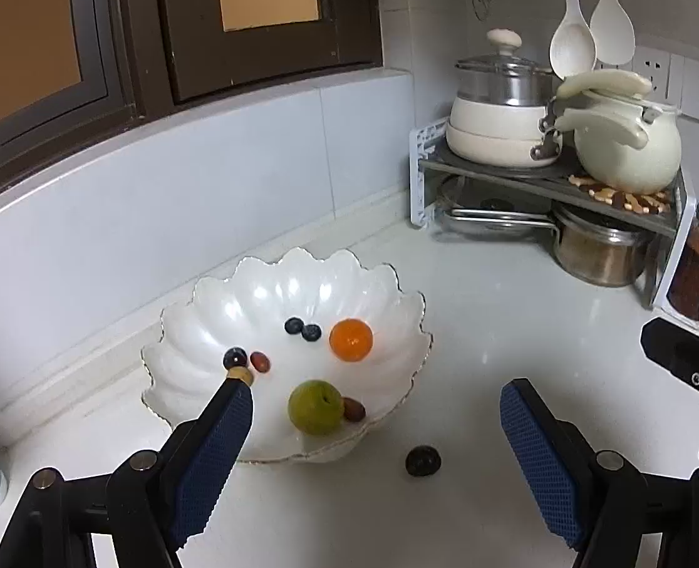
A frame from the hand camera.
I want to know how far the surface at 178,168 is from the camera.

Its depth is about 38.8 centimetres.

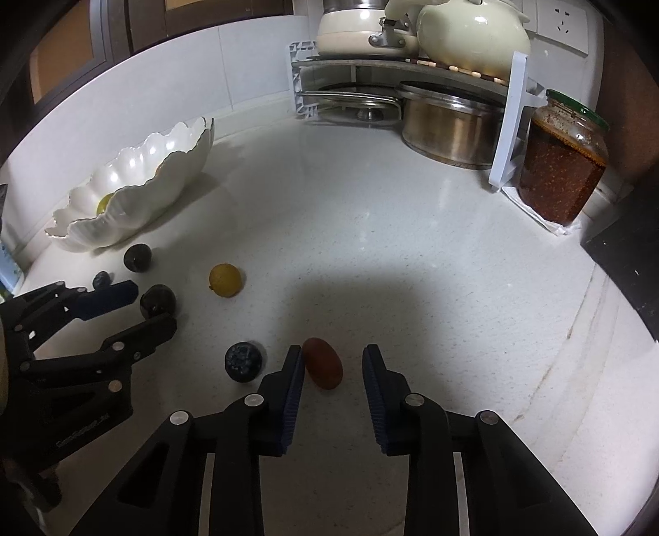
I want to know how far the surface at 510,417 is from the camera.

Its depth is about 10.2 centimetres.

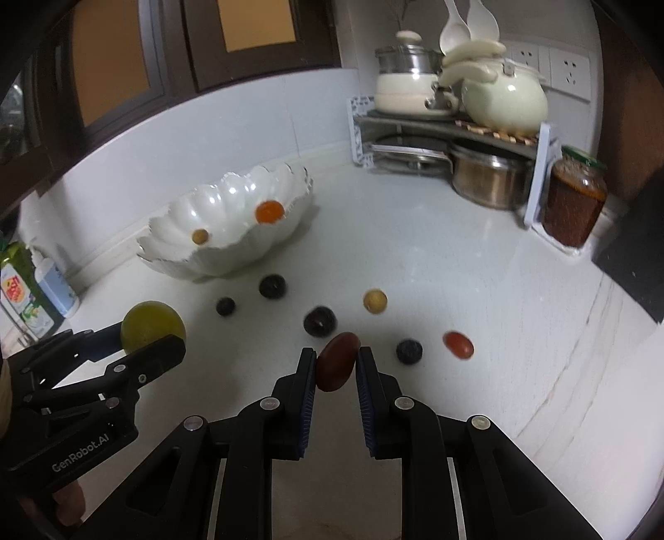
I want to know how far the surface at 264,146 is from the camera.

Its depth is about 47.0 centimetres.

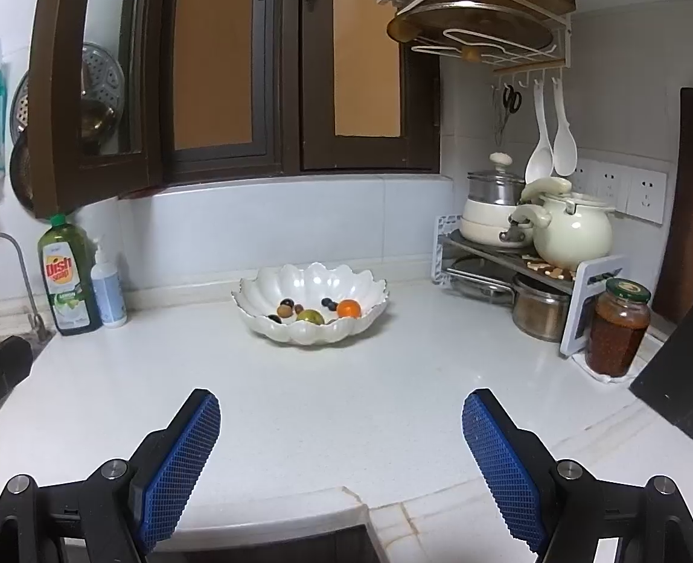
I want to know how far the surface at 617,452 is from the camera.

Its depth is about 33.5 centimetres.

